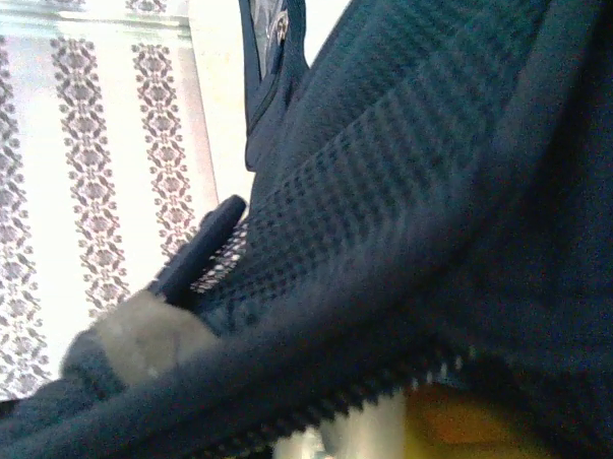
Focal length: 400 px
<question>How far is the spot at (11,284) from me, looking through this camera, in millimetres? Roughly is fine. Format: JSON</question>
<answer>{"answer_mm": 622}</answer>
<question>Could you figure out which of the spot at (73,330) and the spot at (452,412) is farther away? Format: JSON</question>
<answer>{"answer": "spot at (73,330)"}</answer>
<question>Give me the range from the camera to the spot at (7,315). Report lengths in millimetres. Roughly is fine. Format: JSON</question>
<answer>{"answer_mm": 615}</answer>
